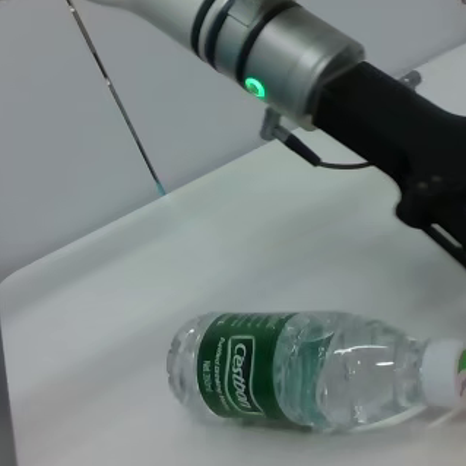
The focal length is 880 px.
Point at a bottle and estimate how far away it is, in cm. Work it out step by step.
Position in the image: (325, 370)
Edge pixels: (323, 313), (323, 430)
Apparent span = 430 - 313 = 117 px
True span ≈ 6.0 cm
Depth = focal length · true span / apparent span = 880 · 6.0 / 117 = 45.1 cm
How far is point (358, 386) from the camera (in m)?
0.447
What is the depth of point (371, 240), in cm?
65.9
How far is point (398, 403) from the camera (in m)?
0.444
